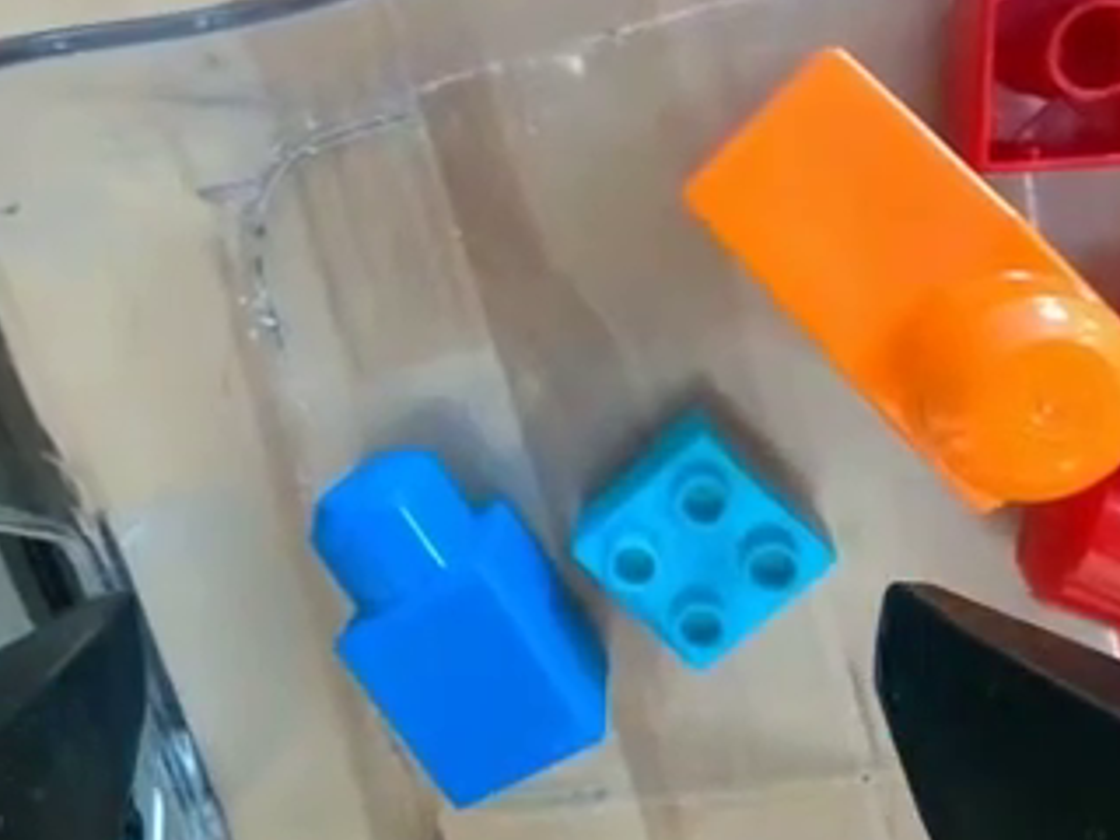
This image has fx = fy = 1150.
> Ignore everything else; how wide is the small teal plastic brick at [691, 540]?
3.4 cm
